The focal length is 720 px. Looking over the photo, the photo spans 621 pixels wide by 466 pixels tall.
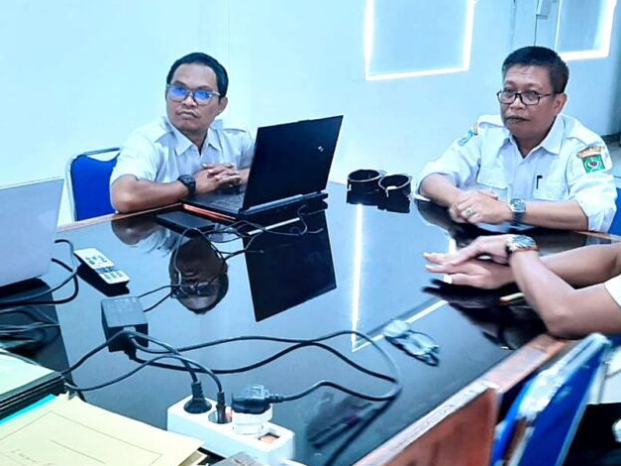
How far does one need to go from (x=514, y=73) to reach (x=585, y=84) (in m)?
4.56

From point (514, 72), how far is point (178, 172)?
1090 mm

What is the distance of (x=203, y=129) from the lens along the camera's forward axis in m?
2.33

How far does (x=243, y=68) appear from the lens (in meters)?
3.45

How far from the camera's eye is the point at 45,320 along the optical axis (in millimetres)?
1204

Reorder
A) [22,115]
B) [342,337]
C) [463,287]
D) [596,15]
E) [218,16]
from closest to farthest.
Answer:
[342,337], [463,287], [22,115], [218,16], [596,15]

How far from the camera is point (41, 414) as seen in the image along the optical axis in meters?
0.88

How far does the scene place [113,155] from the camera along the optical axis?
2.35 metres

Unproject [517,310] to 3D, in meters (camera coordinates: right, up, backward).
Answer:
(0.38, -0.14, -1.32)

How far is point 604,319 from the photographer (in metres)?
1.23

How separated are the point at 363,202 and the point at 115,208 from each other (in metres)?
0.70

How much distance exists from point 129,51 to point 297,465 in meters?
2.57

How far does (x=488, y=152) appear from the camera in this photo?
2307mm

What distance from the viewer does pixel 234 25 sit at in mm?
3356

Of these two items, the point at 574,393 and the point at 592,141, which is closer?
the point at 574,393

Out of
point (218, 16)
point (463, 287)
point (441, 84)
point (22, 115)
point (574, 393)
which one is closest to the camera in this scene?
point (574, 393)

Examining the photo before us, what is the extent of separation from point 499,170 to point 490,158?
5cm

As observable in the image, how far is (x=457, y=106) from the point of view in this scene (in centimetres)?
496

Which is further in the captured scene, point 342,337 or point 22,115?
point 22,115

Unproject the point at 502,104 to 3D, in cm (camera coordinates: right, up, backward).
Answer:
(58, 39, -218)

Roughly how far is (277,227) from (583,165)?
0.96 m

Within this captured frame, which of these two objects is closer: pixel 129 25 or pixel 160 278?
pixel 160 278

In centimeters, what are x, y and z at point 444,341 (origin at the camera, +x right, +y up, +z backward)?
(22, -18, -116)
